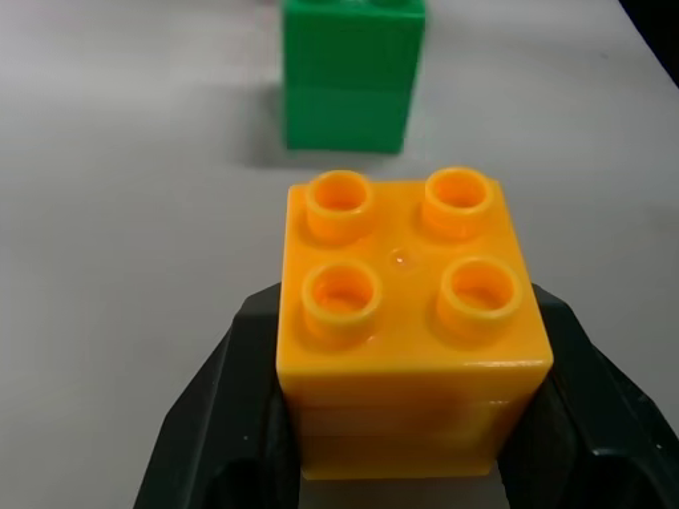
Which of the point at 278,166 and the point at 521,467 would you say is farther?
the point at 278,166

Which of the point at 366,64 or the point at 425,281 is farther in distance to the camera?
the point at 366,64

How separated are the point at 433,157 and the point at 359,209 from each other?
0.072 metres

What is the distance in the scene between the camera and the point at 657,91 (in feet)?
0.563

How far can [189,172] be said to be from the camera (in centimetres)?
12.9

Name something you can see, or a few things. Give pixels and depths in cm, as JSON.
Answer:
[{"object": "green cube", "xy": [354, 47], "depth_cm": 11.8}]

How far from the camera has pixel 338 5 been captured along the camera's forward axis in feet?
0.373

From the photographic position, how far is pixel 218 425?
5.9 centimetres

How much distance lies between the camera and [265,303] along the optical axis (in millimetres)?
83

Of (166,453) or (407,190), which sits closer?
(166,453)

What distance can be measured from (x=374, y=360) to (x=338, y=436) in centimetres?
1.8

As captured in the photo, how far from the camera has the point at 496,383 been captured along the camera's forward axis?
6.5 cm

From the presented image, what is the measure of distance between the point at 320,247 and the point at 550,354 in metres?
0.034

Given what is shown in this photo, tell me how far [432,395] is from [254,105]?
107 mm

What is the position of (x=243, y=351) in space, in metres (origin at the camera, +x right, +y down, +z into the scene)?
(-0.013, 0.013, 0.071)

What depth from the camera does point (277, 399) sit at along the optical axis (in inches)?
2.53

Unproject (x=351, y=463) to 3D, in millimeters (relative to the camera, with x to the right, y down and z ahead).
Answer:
(2, 31, 76)

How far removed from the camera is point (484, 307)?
0.069m
